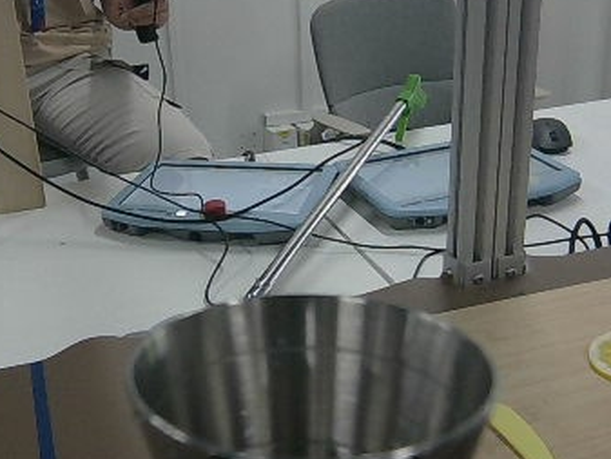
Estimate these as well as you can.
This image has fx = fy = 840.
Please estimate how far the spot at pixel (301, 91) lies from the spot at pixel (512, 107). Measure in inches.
83.0 in.
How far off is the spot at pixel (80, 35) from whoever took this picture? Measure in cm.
158.2 cm.
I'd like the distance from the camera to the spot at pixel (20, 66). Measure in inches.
45.4 in.
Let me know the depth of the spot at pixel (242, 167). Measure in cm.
127.2 cm.
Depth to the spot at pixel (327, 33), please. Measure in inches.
81.5 in.
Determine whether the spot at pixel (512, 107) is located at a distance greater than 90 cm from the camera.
No.
